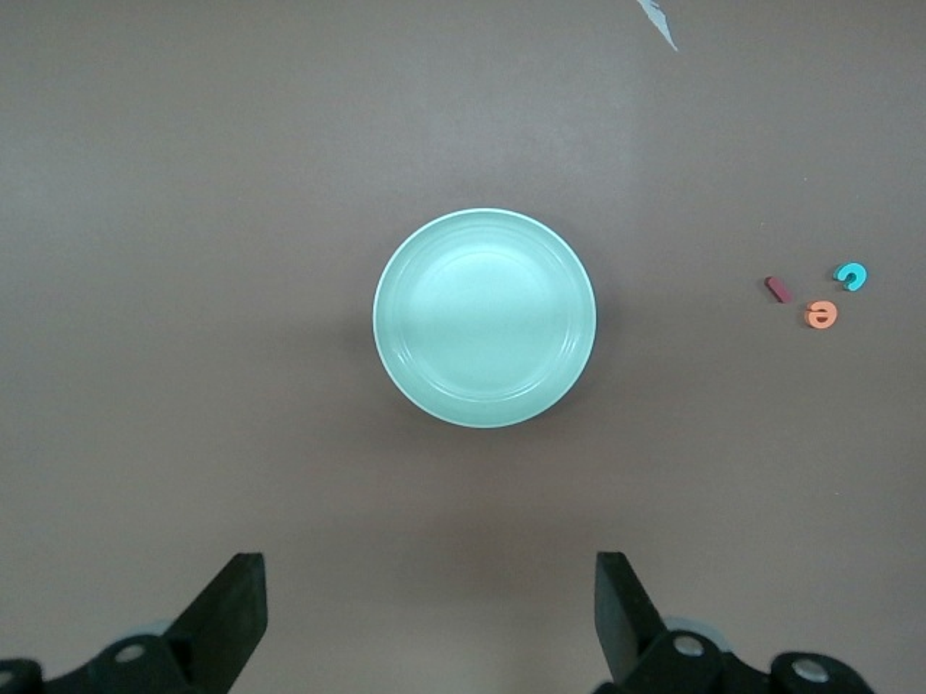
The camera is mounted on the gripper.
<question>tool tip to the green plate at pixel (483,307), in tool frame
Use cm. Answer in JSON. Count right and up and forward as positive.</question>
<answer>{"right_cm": 2.5, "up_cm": 7.3, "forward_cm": 35.7}</answer>
